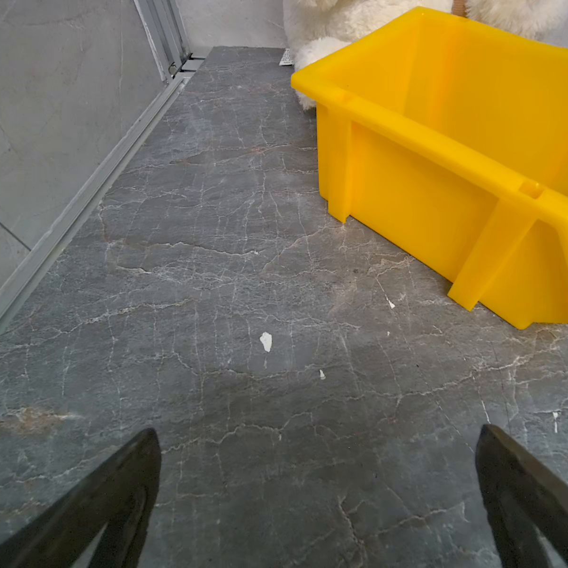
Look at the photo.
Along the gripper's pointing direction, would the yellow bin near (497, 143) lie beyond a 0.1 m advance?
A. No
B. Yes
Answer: B
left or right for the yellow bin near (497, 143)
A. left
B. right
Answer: B
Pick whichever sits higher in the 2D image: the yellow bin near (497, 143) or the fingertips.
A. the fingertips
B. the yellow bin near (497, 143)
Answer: B
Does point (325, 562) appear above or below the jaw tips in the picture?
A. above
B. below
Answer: B
